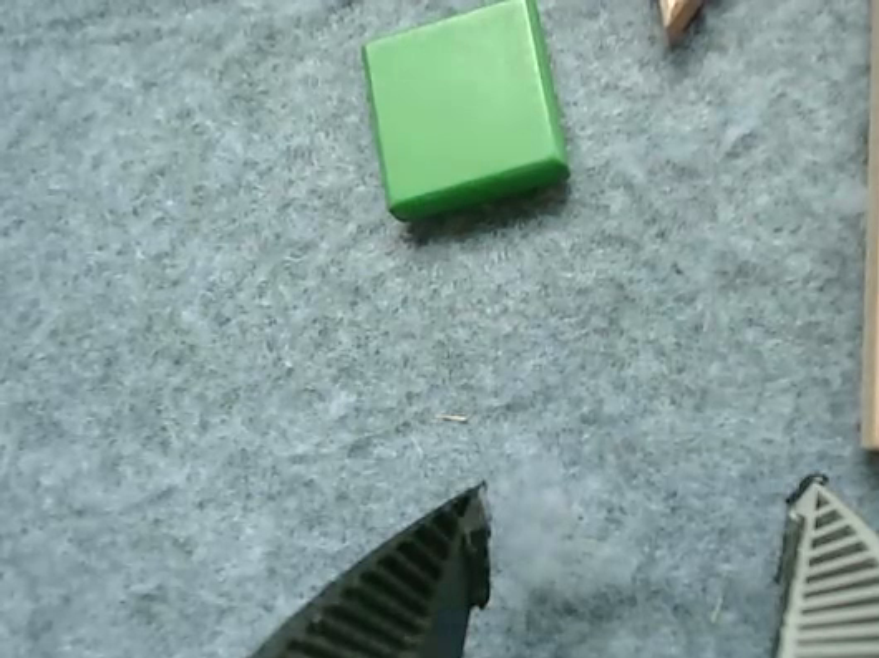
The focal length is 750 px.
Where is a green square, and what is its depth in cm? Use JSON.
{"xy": [461, 98], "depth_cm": 14.1}
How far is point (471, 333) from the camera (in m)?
0.145
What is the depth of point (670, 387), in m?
0.137
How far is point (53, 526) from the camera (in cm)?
15.9
